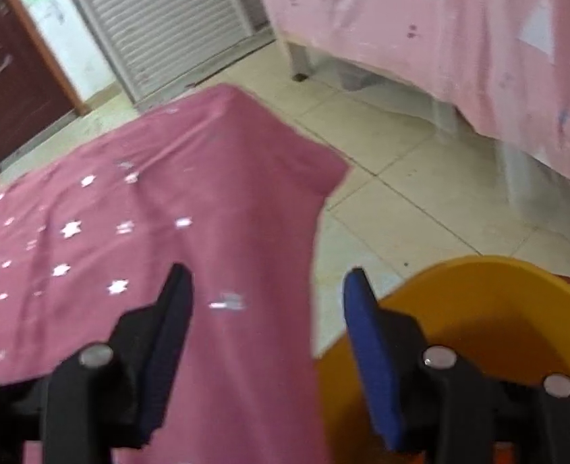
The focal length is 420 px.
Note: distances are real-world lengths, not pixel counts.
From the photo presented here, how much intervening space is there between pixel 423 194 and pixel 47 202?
1.06 m

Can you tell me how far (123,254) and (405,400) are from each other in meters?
0.19

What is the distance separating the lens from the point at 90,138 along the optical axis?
7.143 ft

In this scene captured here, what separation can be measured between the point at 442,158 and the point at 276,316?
118.3cm

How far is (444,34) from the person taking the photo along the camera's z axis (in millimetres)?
897

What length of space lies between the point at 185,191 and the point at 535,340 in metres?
0.29

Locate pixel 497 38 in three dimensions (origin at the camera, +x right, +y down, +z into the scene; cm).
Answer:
(47.4, -40.7, 75.2)

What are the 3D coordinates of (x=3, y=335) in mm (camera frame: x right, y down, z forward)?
(-173, 70, 210)

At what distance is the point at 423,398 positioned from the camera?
0.08 m

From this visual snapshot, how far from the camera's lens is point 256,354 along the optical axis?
16.1cm

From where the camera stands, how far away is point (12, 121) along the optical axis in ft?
7.42

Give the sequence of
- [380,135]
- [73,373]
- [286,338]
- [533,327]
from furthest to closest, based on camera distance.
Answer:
[380,135] > [533,327] > [286,338] > [73,373]

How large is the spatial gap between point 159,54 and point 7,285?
6.601ft

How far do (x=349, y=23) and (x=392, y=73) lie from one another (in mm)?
221

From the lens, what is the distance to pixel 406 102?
1.37m

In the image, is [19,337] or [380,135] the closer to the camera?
[19,337]

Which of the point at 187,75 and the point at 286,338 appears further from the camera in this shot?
the point at 187,75

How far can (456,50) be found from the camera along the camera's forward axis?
2.905ft

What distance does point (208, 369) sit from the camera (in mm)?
162

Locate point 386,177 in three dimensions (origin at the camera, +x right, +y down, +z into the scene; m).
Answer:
(0.314, -0.163, 1.256)

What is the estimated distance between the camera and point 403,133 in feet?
4.44

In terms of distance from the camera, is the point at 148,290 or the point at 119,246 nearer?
the point at 148,290

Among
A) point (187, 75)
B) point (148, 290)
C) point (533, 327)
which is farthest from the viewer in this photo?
point (187, 75)
